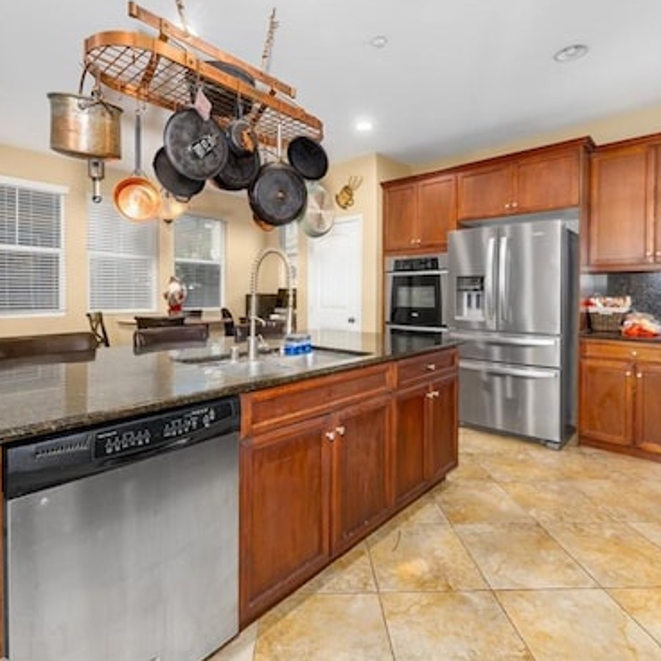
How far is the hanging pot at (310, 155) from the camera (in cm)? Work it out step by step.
Edges: (308, 136), (308, 180)
Real size ≈ 24.1 cm
Size in pixels = 180 - 136 = 44 px
Focal length ≈ 440 px
Distance = focal length · real size / size in pixels = 440 · 24.1 / 44 = 241.0 cm
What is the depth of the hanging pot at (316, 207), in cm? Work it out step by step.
Edges: (323, 184), (310, 237)
Real size ≈ 34.9 cm
Size in pixels = √((323 - 310)² + (237 - 184)²) = 55 px
Distance = focal length · real size / size in pixels = 440 · 34.9 / 55 = 279.2 cm
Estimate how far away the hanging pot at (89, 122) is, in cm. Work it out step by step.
Edges: (49, 126), (121, 126)
Real size ≈ 28.0 cm
Size in pixels = 121 - 49 = 72 px
Distance = focal length · real size / size in pixels = 440 · 28.0 / 72 = 171.1 cm
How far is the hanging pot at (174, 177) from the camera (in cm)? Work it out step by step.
Edges: (155, 153), (201, 192)
Real size ≈ 29.8 cm
Size in pixels = √((201 - 155)² + (192 - 153)²) = 60 px
Distance = focal length · real size / size in pixels = 440 · 29.8 / 60 = 218.5 cm
